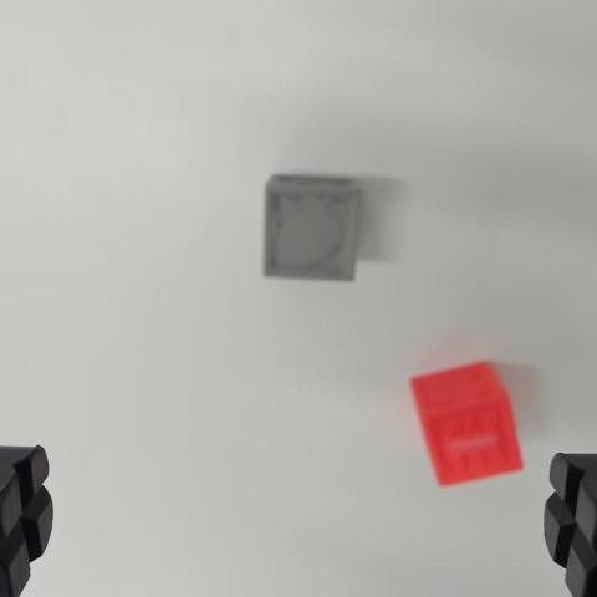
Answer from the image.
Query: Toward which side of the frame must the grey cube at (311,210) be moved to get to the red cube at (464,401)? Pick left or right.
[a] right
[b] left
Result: a
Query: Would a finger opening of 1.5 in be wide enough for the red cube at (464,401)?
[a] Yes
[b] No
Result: b
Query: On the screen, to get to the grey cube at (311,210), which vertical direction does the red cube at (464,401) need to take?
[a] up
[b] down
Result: a
